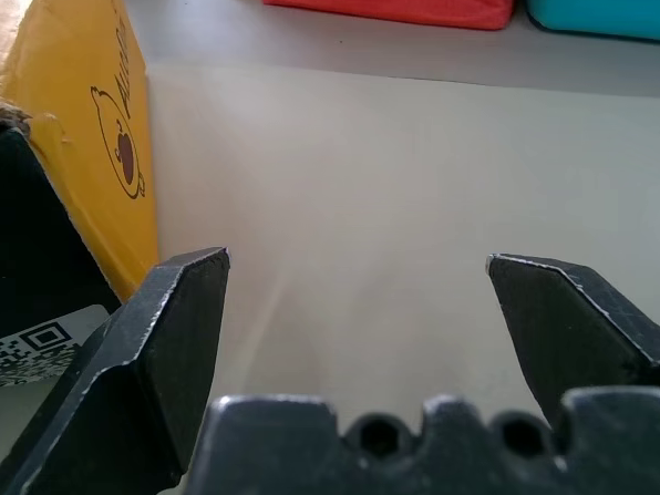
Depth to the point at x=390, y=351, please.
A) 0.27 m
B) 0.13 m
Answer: B
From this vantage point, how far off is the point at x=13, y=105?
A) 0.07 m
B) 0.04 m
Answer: A
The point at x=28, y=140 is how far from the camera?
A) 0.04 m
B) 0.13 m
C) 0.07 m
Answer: C
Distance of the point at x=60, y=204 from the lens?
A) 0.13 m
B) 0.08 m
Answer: B
